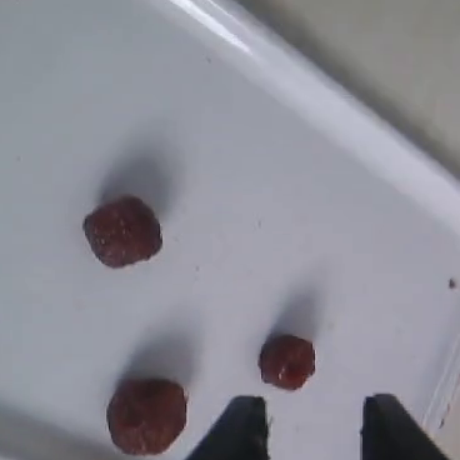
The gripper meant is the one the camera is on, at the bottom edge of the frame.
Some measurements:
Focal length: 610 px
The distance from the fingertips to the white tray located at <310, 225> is 0.166 m.
